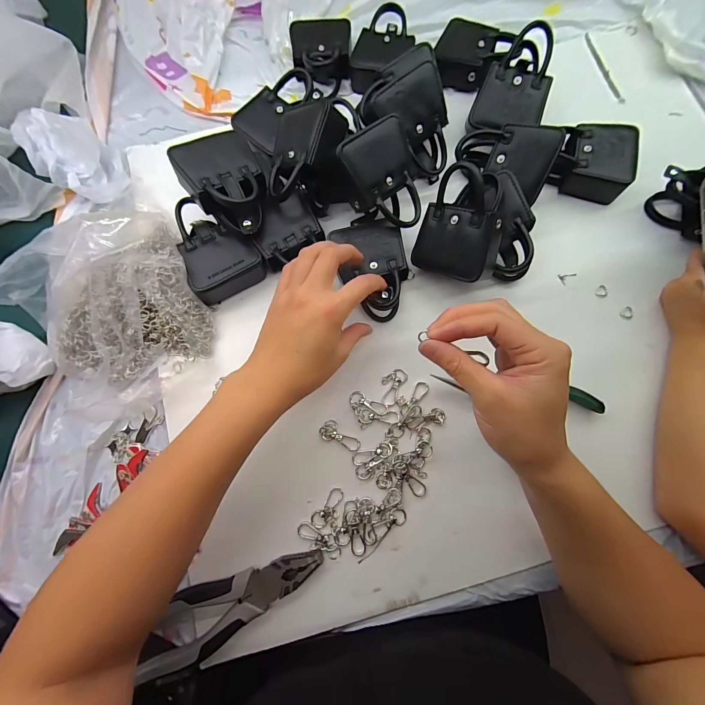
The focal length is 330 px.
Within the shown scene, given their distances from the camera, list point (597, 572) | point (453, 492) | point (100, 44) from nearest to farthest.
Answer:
point (597, 572)
point (453, 492)
point (100, 44)

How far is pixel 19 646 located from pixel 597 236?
1.888 ft

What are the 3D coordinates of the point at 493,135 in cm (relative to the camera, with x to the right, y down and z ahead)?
(14.5, -22.3, 34.3)

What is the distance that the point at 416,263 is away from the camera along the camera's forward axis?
34.1 centimetres

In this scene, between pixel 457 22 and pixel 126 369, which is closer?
pixel 126 369

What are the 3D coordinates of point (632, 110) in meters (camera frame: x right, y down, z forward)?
(0.341, -0.295, 0.406)

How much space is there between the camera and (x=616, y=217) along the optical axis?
37.1 cm

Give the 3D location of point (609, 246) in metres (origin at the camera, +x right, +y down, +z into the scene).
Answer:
(0.281, -0.116, 0.364)

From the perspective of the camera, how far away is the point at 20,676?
180 millimetres

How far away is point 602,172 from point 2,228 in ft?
2.242

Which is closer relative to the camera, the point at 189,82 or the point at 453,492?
the point at 453,492

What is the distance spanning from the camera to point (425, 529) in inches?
12.10

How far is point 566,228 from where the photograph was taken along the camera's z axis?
0.369m

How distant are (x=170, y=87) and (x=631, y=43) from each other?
0.589 meters

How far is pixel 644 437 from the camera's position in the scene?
317mm

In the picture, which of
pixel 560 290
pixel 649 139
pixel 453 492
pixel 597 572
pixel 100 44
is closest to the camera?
pixel 597 572

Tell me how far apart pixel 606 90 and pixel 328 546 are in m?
0.616

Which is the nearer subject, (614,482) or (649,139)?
(614,482)

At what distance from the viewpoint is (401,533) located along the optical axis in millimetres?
307

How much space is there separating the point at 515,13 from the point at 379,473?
0.614m

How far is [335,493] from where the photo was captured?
0.318 meters

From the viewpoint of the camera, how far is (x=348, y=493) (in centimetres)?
31.7

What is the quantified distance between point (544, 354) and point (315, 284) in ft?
0.561
